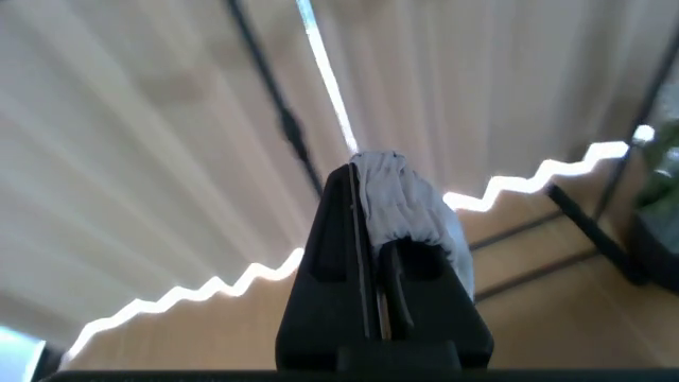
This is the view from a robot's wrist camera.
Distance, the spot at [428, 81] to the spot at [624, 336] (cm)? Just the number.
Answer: 84.2
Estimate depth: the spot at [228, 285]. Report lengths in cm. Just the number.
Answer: 133.5
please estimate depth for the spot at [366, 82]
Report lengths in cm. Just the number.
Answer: 85.0
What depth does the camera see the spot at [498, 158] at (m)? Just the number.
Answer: 1.144
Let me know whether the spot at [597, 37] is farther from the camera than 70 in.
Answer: no
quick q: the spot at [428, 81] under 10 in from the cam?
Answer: no
